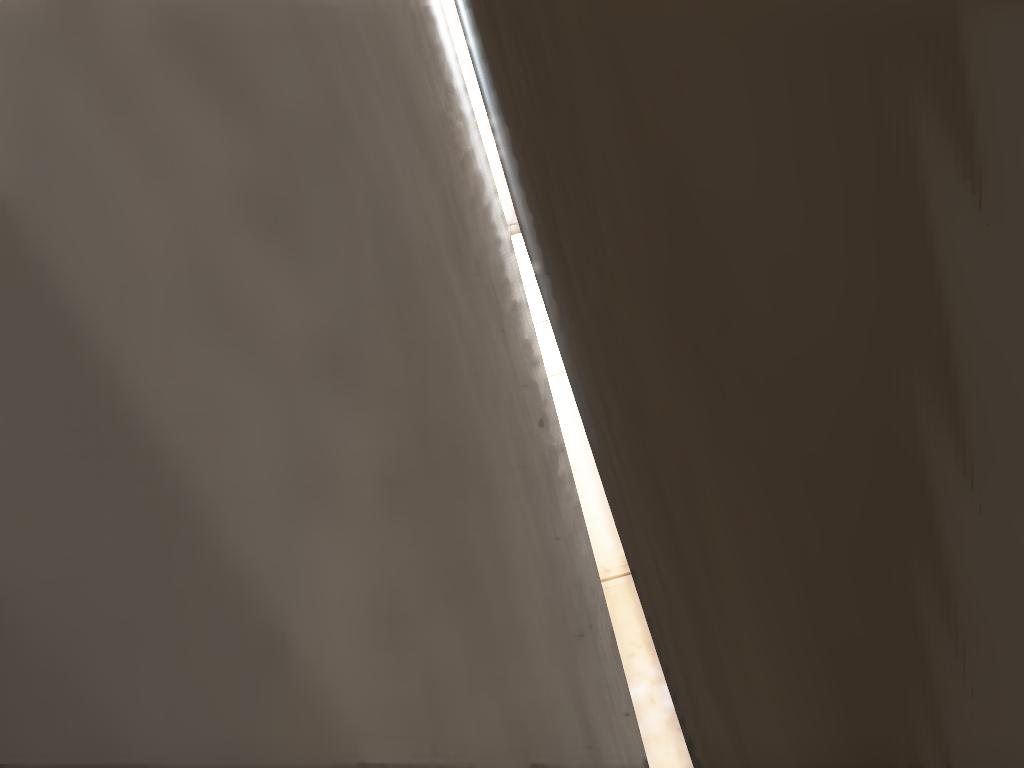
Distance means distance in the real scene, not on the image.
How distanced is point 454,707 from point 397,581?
0.114 ft

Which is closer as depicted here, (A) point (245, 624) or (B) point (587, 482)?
(A) point (245, 624)

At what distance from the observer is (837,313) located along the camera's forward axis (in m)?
0.090

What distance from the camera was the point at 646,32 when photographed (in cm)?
14.2

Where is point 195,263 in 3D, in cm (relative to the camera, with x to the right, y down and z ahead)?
(-4.1, -1.6, 8.5)

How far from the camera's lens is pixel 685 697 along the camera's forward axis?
0.786 meters

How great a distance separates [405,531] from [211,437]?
7.1cm

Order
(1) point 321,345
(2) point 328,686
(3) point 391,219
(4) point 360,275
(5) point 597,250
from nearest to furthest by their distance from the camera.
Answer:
(2) point 328,686 → (1) point 321,345 → (4) point 360,275 → (3) point 391,219 → (5) point 597,250

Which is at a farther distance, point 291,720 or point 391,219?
point 391,219

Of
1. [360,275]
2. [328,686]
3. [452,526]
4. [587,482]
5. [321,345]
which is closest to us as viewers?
[328,686]

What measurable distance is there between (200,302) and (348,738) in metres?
0.061

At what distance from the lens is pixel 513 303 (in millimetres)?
1234

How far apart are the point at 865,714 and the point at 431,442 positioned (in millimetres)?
122

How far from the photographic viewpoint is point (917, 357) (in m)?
0.073

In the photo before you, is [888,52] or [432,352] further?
[432,352]

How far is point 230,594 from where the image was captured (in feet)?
0.235

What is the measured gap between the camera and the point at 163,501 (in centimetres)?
6.5

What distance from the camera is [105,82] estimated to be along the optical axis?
7.6 cm

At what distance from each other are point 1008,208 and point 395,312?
0.527 feet

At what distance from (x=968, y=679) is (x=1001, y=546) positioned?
27 mm

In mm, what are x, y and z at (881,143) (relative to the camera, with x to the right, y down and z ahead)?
(39, -25, 68)

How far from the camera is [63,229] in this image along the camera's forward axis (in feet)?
0.204

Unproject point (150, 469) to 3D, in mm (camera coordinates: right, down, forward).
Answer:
(-36, 8, 64)
